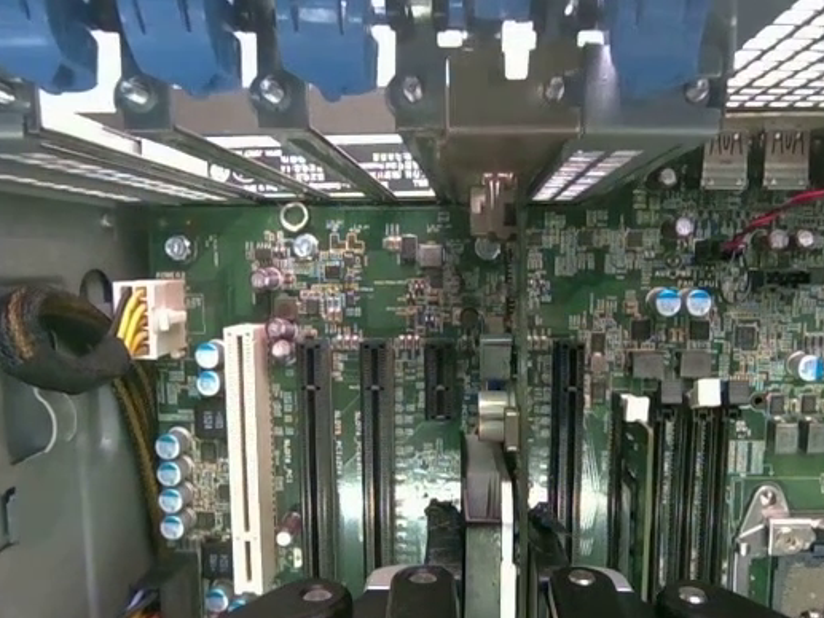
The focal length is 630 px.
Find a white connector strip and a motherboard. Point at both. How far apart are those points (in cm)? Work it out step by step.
White connector strip: pixel (247, 389), depth ~ 19.5 cm
Motherboard: pixel (740, 419), depth ~ 19.6 cm
Difference in the image plane ~ 15.5 cm
Depth difference = 19.6 - 19.5 = 0.1 cm
Distance = sqrt(difference in the image plane**2 + depth difference**2) = sqrt(15.5**2 + 0.1**2) = 15.5 cm
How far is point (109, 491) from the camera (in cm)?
19.3
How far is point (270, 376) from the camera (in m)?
0.204
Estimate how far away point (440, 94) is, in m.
0.092
